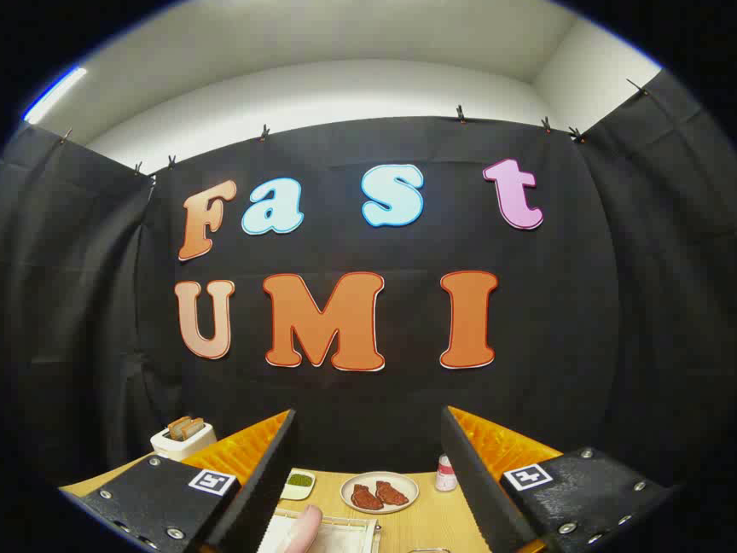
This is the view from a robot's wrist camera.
In camera coordinates, the spot at pixel (487, 221) has a depth of 72.1 cm.
In camera coordinates, the spot at pixel (229, 201) has a depth of 87.6 cm.
In camera coordinates, the spot at pixel (509, 253) has a depth of 69.7 cm.
In camera coordinates, the spot at pixel (480, 189) has a depth of 74.0 cm.
